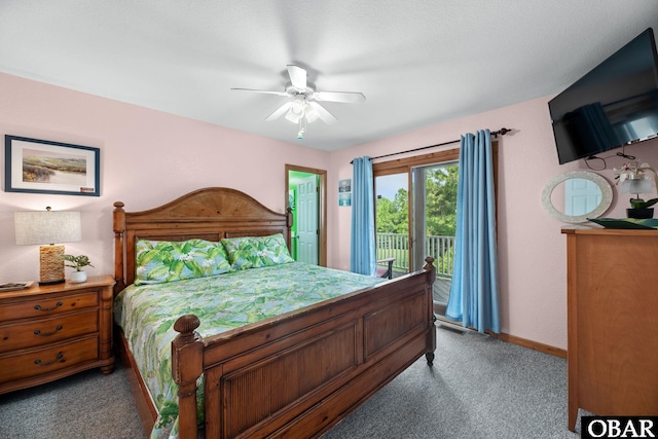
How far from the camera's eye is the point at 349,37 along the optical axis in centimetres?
177

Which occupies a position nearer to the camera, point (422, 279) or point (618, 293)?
point (618, 293)

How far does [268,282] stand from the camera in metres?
2.45

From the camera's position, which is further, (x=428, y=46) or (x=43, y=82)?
(x=43, y=82)

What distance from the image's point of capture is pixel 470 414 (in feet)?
5.90

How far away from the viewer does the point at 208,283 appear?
2424 mm

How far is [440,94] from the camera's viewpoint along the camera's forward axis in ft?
8.50

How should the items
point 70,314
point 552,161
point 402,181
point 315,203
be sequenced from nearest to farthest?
point 70,314 → point 552,161 → point 402,181 → point 315,203

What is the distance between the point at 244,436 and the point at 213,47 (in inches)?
91.9

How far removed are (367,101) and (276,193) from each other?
6.48 feet

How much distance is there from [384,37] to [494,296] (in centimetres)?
269

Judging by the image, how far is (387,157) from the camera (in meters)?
4.01

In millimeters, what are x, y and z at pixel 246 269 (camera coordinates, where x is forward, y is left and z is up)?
(3008, 942, -574)

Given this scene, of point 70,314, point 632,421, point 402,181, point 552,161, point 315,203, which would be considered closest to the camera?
point 632,421

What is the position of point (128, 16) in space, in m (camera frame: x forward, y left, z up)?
(1.60, 1.22, 1.23)

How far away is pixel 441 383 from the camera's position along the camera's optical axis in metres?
2.13

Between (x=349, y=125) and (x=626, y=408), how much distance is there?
11.1 feet

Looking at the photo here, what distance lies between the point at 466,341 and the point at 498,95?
2555 millimetres

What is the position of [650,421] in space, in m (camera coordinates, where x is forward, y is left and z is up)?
(1.47, -1.79, -1.12)

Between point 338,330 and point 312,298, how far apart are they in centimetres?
41

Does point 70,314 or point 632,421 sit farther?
point 70,314

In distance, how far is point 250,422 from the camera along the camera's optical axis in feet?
3.95

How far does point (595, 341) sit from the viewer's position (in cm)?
161
